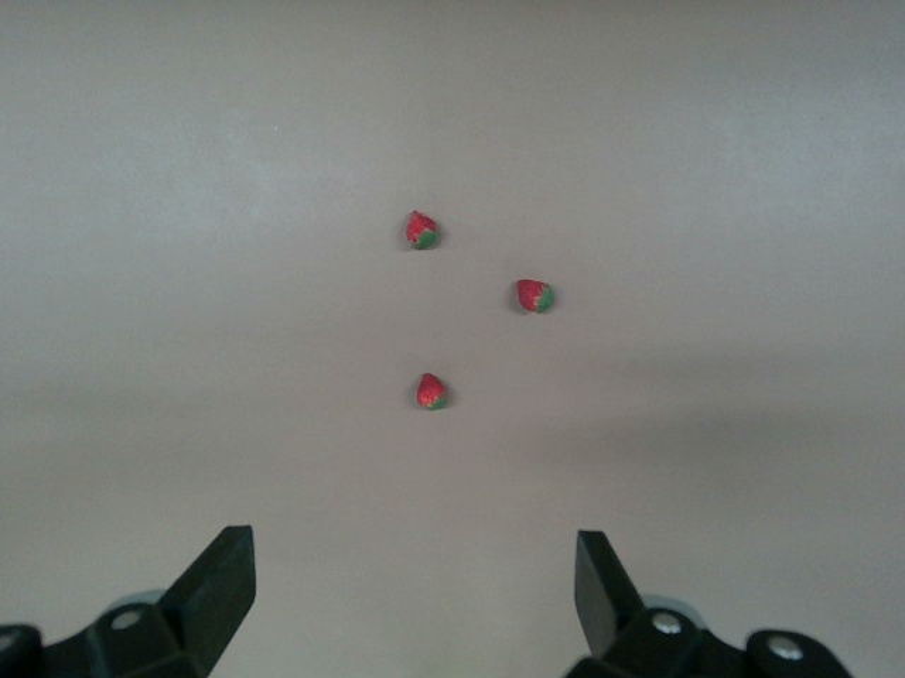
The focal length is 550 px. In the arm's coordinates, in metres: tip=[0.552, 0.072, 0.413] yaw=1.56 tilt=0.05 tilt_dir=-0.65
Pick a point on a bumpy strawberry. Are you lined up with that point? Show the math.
Bumpy strawberry: at (422, 233)
Going straight down, the gripper lands at: (453, 336)
Offset right in the picture ≈ -0.029 m
Offset up in the picture ≈ 0.106 m
Picture right, in the arm's axes = (cos(yaw), sin(yaw)) = (cos(1.56), sin(1.56)) = (0.011, 1.000)
Picture up, in the arm's axes = (-sin(yaw), cos(yaw)) = (-1.000, 0.011)
Move = offset right · picture right + offset up · picture up = -0.029 · (0.011, 1.000) + 0.106 · (-1.000, 0.011) = (-0.106, -0.028) m
New position = tip + move = (0.552, 0.072) + (-0.106, -0.028) = (0.446, 0.044) m
Length of the move = √((-0.106)² + (-0.028)²) = 0.110 m
Lined up (within 0.02 m)? 0.110 ≥ 0.02, so no
